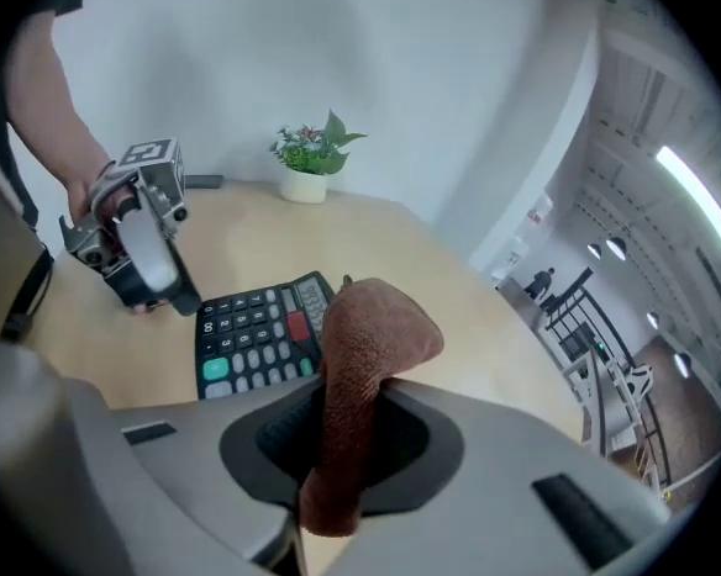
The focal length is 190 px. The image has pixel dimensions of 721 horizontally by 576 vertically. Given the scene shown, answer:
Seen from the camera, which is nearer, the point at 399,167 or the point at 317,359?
the point at 317,359

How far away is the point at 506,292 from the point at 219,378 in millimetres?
3576

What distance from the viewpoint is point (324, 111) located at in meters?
0.38

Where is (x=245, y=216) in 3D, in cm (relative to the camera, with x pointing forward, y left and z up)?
(31.0, 22.6, 14.0)

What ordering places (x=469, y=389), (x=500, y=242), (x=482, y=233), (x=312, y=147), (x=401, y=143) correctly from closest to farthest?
(x=469, y=389)
(x=312, y=147)
(x=401, y=143)
(x=482, y=233)
(x=500, y=242)

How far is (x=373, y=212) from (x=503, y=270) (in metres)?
1.68

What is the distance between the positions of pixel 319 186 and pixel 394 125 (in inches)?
15.00

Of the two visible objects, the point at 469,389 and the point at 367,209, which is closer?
the point at 469,389

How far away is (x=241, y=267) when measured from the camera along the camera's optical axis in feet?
0.75

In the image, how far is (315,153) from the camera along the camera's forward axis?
34.8cm

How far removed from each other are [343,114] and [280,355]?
2.041ft

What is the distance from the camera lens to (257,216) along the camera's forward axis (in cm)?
32.6

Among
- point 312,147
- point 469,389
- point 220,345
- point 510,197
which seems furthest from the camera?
point 510,197

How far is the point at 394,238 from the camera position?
0.47 meters

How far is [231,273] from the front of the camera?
21.6cm

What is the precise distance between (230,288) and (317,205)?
33.6cm

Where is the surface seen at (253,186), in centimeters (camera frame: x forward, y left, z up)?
(40.9, 28.3, 27.0)

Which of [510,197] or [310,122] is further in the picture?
[510,197]

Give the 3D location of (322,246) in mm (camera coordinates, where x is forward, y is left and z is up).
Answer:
(333, 70, 78)

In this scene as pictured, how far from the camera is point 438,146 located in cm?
63.7

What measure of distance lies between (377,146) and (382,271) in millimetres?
493

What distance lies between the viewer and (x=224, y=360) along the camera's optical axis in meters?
0.13

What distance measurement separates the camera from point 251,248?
0.26 m
